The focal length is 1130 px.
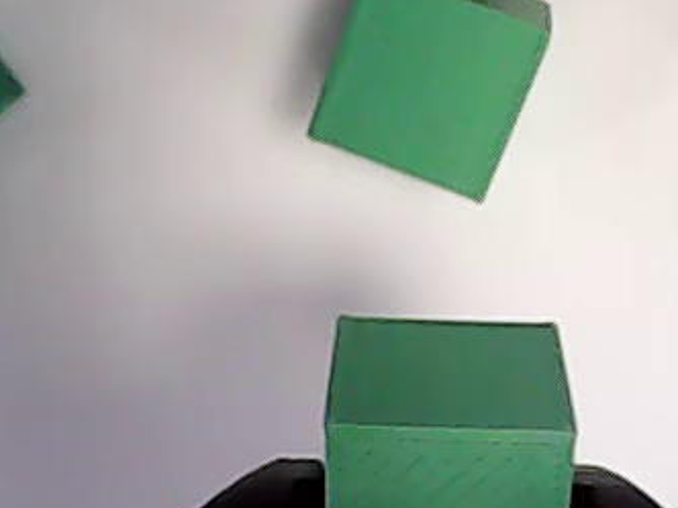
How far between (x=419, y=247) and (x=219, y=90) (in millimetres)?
34

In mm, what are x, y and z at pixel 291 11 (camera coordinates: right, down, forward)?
(-6, -31, 141)

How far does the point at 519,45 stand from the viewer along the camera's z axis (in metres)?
0.121

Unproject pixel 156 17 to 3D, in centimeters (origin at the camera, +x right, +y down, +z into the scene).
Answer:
(-2.4, -3.1, 14.3)

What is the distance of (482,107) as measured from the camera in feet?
0.406

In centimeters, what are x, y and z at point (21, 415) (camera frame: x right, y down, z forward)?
(-5.1, 2.5, 17.0)

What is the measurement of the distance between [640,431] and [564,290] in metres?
0.025

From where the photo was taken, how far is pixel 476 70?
4.82 inches

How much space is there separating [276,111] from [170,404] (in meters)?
0.048

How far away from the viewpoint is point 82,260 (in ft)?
0.520

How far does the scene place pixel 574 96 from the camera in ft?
0.463

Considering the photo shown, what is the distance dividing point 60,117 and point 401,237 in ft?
0.164

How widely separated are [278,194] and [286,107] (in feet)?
0.040

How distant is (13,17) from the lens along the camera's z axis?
144mm

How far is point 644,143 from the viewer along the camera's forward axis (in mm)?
142

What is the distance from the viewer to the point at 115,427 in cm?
16.8

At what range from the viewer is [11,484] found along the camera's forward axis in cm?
17.6

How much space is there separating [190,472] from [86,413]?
1.9 cm
